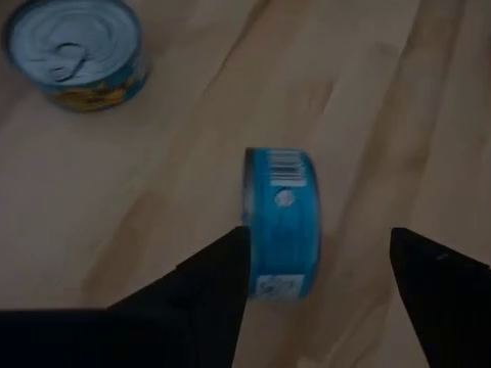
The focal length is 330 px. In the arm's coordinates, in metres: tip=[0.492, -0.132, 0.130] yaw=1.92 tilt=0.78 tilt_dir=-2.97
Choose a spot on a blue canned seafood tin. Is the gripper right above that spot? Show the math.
Blue canned seafood tin: at (282, 220)
Spot straight below the gripper: (298, 270)
Gap right in the picture ≈ -0.010 m
Gap up in the picture ≈ 0.021 m
Picture right, in the arm's axes = (cos(yaw), sin(yaw)) = (cos(1.92), sin(1.92)) = (-0.342, 0.940)
Picture up, in the arm's axes = (-sin(yaw), cos(yaw)) = (-0.940, -0.342)
Move = gap right * picture right + gap up * picture up = -0.010 * (-0.342, 0.940) + 0.021 * (-0.940, -0.342) = (-0.016, -0.017) m
Goal = tip + move = (0.492, -0.132) + (-0.016, -0.017) = (0.476, -0.149) m
Length of the move = sqrt((-0.016)^2 + (-0.017)^2) = 0.023 m
Lined up (within 0.02 m)? 0.023 >= 0.02, so no
